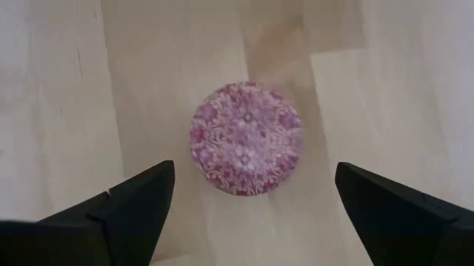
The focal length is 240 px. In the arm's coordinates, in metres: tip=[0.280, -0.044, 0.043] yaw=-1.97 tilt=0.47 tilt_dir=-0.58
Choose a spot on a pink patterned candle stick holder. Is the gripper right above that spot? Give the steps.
Pink patterned candle stick holder: at (246, 139)
Spot straight below the gripper: (251, 170)
Error right in the picture: about -0.003 m
Error up in the picture: about 0.017 m
Picture right, in the arm's axes = (cos(yaw), sin(yaw)) = (cos(-1.97), sin(-1.97)) = (-0.389, -0.921)
Picture up, in the arm's axes = (-sin(yaw), cos(yaw)) = (0.921, -0.389)
Move = error right * picture right + error up * picture up = -0.003 * (-0.389, -0.921) + 0.017 * (0.921, -0.389) = (0.017, -0.004) m
Target = tip + move = (0.280, -0.044) + (0.017, -0.004) = (0.297, -0.048) m
Length of the move = sqrt(0.017^2 + (-0.004)^2) = 0.017 m
Lined up (within 0.02 m)? 0.017 < 0.02, so yes
